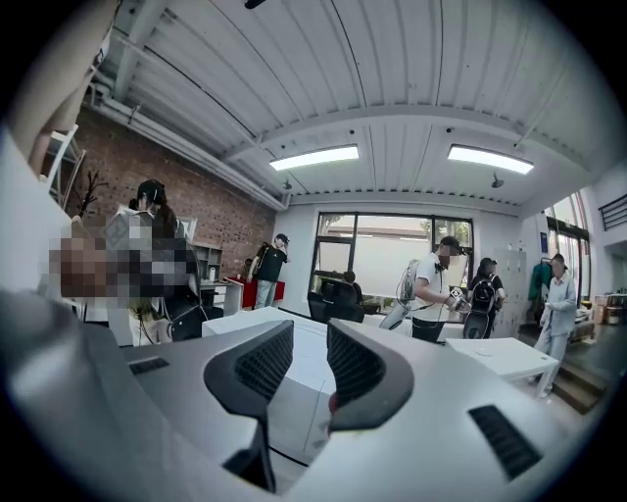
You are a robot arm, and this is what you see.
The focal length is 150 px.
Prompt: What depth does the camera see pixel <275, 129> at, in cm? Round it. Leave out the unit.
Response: 160

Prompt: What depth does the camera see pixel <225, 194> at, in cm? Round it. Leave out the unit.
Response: 245

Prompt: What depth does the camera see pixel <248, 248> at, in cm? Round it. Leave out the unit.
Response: 310

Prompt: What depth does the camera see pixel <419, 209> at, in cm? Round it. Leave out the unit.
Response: 261

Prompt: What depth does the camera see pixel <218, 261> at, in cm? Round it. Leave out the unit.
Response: 243

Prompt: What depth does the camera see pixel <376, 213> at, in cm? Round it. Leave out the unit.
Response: 316

